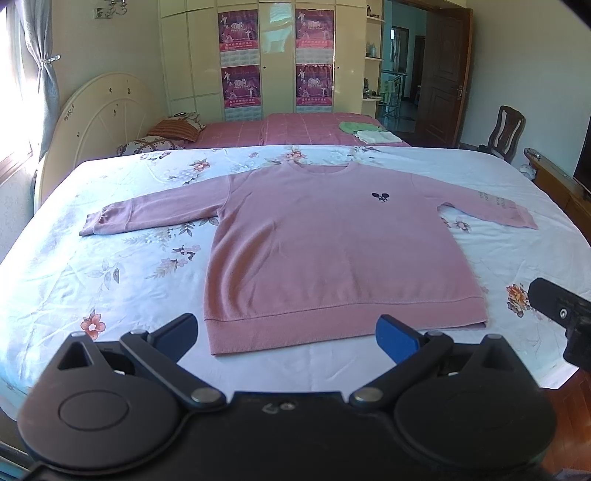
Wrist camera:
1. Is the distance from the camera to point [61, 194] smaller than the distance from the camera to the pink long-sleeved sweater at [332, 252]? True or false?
False.
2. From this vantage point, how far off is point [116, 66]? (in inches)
52.4 inches.
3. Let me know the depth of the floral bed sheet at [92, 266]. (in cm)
39.8 centimeters.
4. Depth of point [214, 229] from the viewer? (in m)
0.470 meters.
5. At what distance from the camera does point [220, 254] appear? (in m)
0.402 meters.
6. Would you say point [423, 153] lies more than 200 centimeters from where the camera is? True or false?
False.
